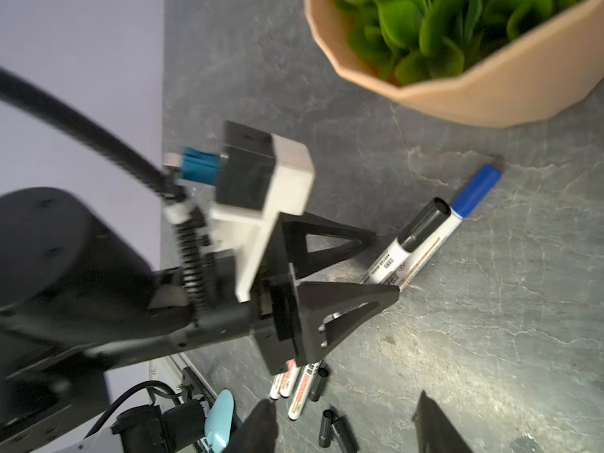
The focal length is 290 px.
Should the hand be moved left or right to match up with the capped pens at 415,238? right
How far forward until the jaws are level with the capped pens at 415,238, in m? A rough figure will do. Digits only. 0.13
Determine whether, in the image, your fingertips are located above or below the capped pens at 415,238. below
